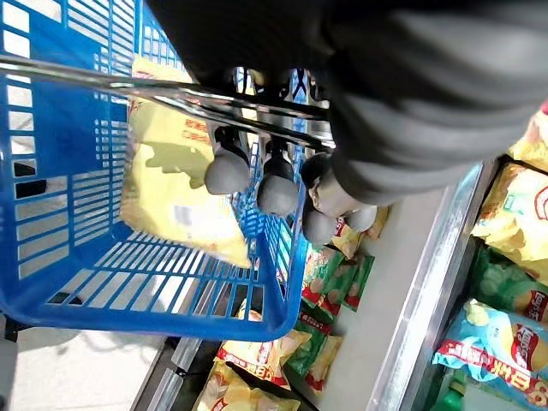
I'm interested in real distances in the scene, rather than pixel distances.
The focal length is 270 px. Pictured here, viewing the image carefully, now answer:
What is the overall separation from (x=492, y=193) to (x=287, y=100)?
0.549m

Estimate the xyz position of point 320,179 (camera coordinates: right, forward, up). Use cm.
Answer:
(1.6, 10.7, 1.7)

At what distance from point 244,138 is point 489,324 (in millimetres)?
530

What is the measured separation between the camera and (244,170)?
0.123m

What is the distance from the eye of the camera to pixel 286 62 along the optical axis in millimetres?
70

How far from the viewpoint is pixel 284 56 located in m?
0.068

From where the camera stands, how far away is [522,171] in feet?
1.586

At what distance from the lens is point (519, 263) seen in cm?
49.4

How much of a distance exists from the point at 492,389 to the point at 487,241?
242 mm

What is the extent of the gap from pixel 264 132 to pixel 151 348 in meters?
0.849

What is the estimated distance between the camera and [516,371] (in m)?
0.404

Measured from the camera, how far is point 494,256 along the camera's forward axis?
0.542 meters

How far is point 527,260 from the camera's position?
474 mm

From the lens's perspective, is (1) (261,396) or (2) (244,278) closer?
(2) (244,278)

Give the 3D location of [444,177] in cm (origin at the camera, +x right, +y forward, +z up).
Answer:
(4.1, 6.7, 1.1)

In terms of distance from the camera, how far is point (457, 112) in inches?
1.92

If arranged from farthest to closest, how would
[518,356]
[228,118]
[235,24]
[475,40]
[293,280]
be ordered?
[518,356]
[293,280]
[228,118]
[235,24]
[475,40]

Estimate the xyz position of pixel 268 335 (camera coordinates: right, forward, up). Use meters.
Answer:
(-0.010, 0.235, -0.100)

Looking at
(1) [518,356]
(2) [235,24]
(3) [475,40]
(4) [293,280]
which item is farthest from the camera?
(1) [518,356]

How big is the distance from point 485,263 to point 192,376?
71.8 centimetres

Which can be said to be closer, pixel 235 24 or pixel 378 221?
pixel 235 24

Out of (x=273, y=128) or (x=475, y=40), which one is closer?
(x=475, y=40)
